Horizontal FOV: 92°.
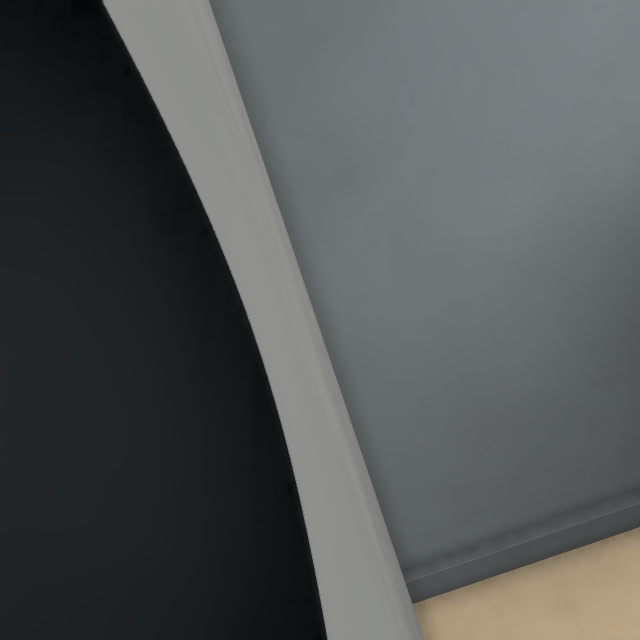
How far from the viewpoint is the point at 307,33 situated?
49.7cm

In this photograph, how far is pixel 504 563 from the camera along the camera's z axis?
77.6 centimetres

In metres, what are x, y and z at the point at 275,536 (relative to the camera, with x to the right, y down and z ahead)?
(-0.022, 0.107, 0.151)

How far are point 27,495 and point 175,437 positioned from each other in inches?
1.83

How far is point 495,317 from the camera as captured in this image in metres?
0.64

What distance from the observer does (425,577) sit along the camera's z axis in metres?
0.77

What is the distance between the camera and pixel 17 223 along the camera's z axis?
0.07 metres

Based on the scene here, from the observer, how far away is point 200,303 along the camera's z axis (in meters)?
0.15

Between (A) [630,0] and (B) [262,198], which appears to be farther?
(A) [630,0]

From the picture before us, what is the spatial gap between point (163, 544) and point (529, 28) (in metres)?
0.81

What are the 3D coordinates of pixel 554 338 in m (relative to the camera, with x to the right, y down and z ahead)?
(0.512, 0.040, 0.668)

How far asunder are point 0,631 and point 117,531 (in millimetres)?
23

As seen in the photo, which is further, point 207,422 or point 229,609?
point 207,422

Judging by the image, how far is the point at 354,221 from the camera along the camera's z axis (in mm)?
573

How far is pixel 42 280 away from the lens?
0.218 feet

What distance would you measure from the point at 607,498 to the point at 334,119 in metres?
1.11

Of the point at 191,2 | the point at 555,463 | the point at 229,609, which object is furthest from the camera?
the point at 555,463

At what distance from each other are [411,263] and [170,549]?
59.2 centimetres

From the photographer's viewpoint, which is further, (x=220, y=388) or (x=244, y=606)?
(x=220, y=388)

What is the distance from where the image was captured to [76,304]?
0.07 m

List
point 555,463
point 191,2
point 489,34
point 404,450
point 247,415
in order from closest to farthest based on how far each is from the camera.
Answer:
point 191,2, point 247,415, point 489,34, point 404,450, point 555,463

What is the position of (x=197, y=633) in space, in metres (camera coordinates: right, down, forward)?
(-0.031, 0.079, 0.077)

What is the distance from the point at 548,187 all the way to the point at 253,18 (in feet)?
1.96
